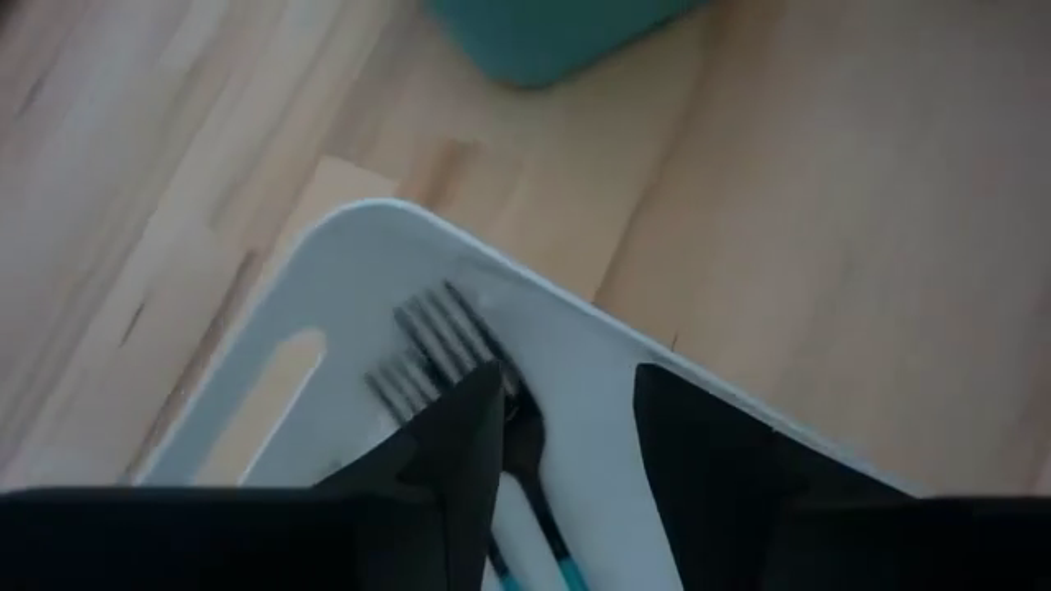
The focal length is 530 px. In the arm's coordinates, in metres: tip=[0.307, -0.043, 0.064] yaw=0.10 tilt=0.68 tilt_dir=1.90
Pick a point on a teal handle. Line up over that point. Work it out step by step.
Teal handle: at (567, 565)
Spot straight below the gripper: (600, 423)
Gap right in the picture ~ -0.013 m
Gap up in the picture ~ -0.045 m
Picture right, in the arm's axes = (cos(yaw), sin(yaw)) = (cos(0.10), sin(0.10)) = (0.995, 0.100)
Picture up, in the arm's axes = (-sin(yaw), cos(yaw)) = (-0.100, 0.995)
Move = gap right * picture right + gap up * picture up = -0.013 * (0.995, 0.100) + (-0.045) * (-0.100, 0.995) = (-0.008, -0.046) m
Target = tip + move = (0.307, -0.043) + (-0.008, -0.046) = (0.299, -0.089) m
Distance to move = sqrt((-0.008)**2 + (-0.046)**2) = 0.047 m
Lined up already (within 0.02 m)? 0.047 >= 0.02, so no
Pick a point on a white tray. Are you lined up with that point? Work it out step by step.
White tray: at (585, 358)
Spot straight below the gripper: (600, 423)
Gap right in the picture ~ -0.004 m
Gap up in the picture ~ 0.021 m
Picture right, in the arm's axes = (cos(yaw), sin(yaw)) = (cos(0.10), sin(0.10)) = (0.995, 0.100)
Picture up, in the arm's axes = (-sin(yaw), cos(yaw)) = (-0.100, 0.995)
Move = gap right * picture right + gap up * picture up = -0.004 * (0.995, 0.100) + 0.021 * (-0.100, 0.995) = (-0.006, 0.020) m
Target = tip + move = (0.307, -0.043) + (-0.006, 0.020) = (0.301, -0.023) m
Distance to move = sqrt((-0.006)**2 + 0.020**2) = 0.021 m
Lined up (within 0.02 m)? 0.021 >= 0.02, so no
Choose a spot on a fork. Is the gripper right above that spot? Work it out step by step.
Fork: at (447, 345)
Spot straight below the gripper: (600, 423)
Gap right in the picture ~ -0.053 m
Gap up in the picture ~ 0.027 m
Picture right, in the arm's axes = (cos(yaw), sin(yaw)) = (cos(0.10), sin(0.10)) = (0.995, 0.100)
Picture up, in the arm's axes = (-sin(yaw), cos(yaw)) = (-0.100, 0.995)
Move = gap right * picture right + gap up * picture up = -0.053 * (0.995, 0.100) + 0.027 * (-0.100, 0.995) = (-0.055, 0.022) m
Target = tip + move = (0.307, -0.043) + (-0.055, 0.022) = (0.252, -0.021) m
Distance to move = sqrt((-0.055)**2 + 0.022**2) = 0.059 m
Lined up (within 0.02 m)? 0.059 >= 0.02, so no
